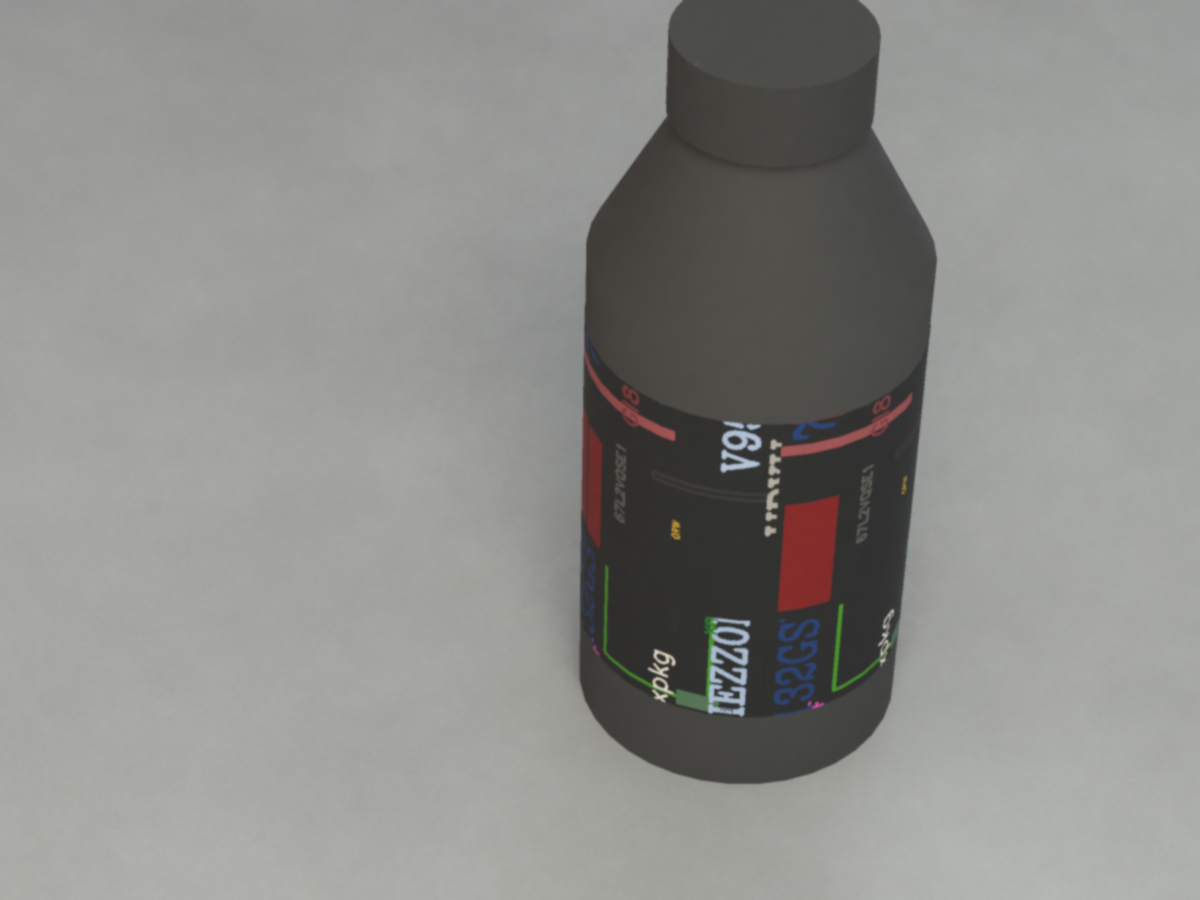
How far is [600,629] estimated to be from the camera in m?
0.496

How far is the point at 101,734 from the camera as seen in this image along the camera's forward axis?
50.5cm

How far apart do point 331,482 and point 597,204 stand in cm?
9.9

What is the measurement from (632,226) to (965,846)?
0.115m

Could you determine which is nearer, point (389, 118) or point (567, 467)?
point (567, 467)

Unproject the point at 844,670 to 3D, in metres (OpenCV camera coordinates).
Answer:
(0.038, 0.035, 0.490)

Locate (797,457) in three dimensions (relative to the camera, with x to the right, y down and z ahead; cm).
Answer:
(2.9, 0.1, 45.6)

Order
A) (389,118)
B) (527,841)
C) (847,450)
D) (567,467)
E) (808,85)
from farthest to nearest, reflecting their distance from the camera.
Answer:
1. (389,118)
2. (567,467)
3. (527,841)
4. (847,450)
5. (808,85)

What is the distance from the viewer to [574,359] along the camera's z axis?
0.584 meters

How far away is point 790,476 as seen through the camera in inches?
18.05

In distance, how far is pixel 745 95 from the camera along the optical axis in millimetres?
430

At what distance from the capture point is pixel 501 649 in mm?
522

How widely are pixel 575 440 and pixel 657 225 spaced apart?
0.123 m

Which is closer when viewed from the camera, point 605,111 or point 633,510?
point 633,510

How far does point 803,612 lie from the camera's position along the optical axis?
0.477 meters

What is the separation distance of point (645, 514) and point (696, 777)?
0.172ft

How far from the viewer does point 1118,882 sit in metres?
0.484
